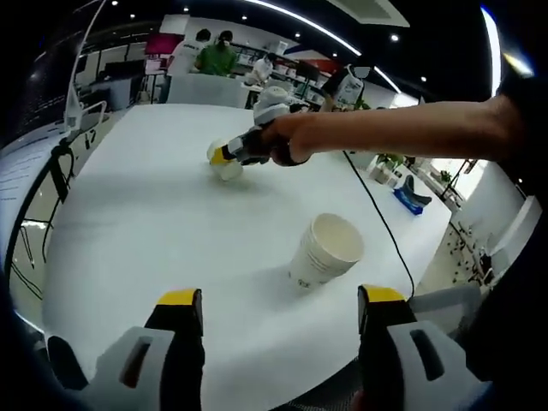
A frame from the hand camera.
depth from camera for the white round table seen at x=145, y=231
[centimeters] approx. 23.8 cm
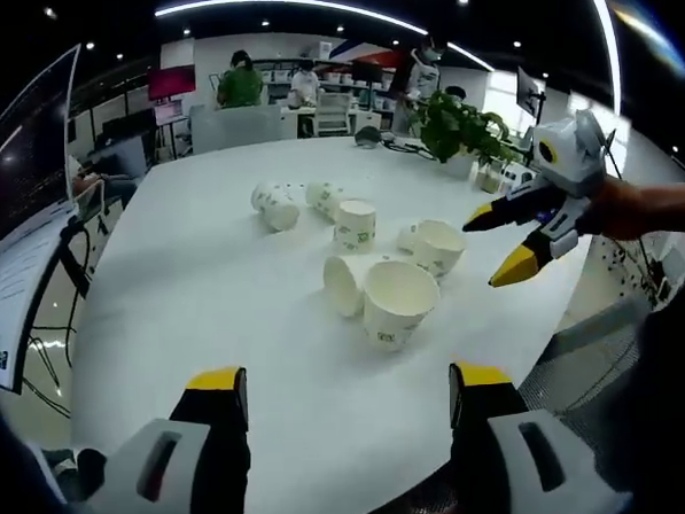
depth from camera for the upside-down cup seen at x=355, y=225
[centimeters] approx. 32.9 cm
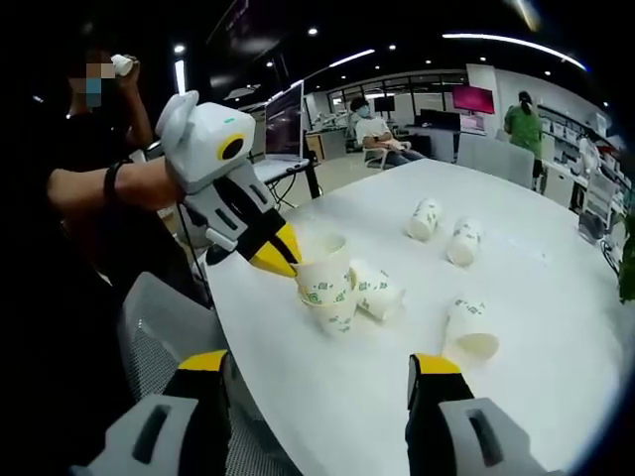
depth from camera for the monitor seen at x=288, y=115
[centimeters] approx. 54.1 cm
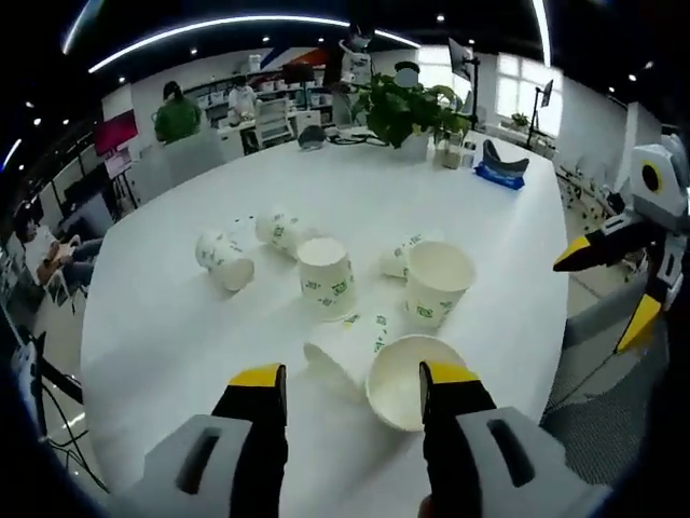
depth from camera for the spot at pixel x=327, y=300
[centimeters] approx. 24.7 cm
